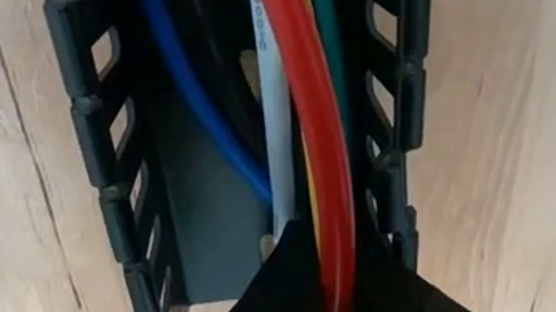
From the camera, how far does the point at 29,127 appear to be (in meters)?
0.118

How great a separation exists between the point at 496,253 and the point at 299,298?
0.102 meters

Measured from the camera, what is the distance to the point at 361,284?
7.6cm

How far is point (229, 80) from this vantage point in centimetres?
10.9

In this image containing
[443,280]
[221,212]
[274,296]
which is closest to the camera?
[274,296]

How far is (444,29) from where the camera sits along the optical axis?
4.65 inches

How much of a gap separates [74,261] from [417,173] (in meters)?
0.093

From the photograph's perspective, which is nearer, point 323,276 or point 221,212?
point 323,276

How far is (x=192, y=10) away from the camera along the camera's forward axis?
103 mm

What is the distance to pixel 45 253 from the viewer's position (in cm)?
13.5

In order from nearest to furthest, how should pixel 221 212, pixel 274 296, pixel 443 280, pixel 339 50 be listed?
1. pixel 274 296
2. pixel 339 50
3. pixel 221 212
4. pixel 443 280

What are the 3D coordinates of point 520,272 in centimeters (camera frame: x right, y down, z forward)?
(7.3, 3.5, 15.5)

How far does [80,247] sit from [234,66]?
0.065 metres

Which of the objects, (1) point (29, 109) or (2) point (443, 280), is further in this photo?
(2) point (443, 280)

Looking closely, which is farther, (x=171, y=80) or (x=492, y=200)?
(x=492, y=200)

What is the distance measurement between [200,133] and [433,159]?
60 millimetres

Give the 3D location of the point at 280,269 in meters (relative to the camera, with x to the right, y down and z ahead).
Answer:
(0.000, 0.018, 0.080)

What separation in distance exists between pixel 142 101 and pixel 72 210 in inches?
1.50

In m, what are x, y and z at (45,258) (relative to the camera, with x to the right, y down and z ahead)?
(-0.061, 0.027, 0.135)

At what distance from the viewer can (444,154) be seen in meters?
0.133

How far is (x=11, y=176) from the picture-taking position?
0.124 metres

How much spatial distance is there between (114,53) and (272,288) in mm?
58

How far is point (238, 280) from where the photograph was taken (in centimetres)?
13.4
